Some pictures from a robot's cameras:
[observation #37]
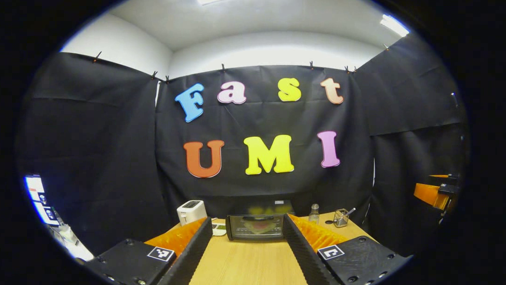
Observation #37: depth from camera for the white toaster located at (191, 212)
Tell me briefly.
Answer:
Maybe 709 millimetres.
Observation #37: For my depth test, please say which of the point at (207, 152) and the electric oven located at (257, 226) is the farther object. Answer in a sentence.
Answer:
The farther one is the point at (207, 152).
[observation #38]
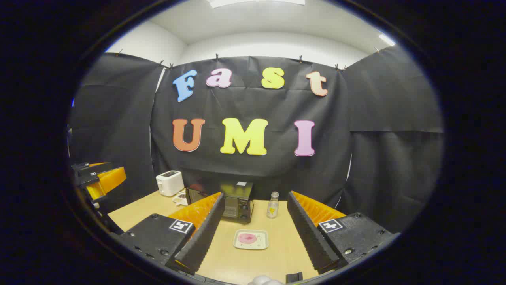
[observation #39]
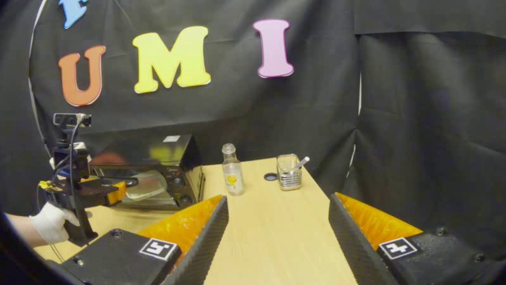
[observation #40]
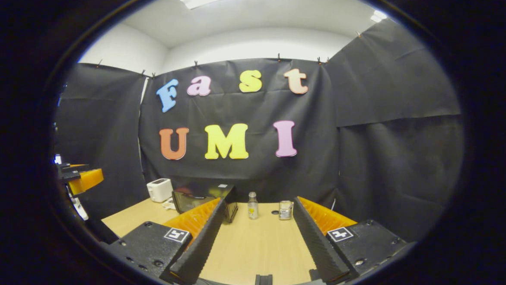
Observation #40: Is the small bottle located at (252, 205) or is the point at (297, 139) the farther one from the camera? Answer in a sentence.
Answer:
The point at (297, 139) is further away.
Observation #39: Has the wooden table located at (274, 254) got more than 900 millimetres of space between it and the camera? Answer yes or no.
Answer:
no
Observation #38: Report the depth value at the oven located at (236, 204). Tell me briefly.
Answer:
507 millimetres or so.
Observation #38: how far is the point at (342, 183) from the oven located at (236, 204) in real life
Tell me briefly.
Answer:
Close to 868 millimetres.
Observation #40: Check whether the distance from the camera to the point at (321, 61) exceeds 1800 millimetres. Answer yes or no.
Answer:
no
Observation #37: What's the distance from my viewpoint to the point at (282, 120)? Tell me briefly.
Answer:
Somewhere near 1055 millimetres.
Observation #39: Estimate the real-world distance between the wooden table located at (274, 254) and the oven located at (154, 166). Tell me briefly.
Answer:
About 369 millimetres, straight-line.
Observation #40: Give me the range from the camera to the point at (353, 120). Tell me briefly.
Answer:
726 millimetres or so.
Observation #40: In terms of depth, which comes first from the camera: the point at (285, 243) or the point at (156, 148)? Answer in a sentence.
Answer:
The point at (285, 243) is closest.
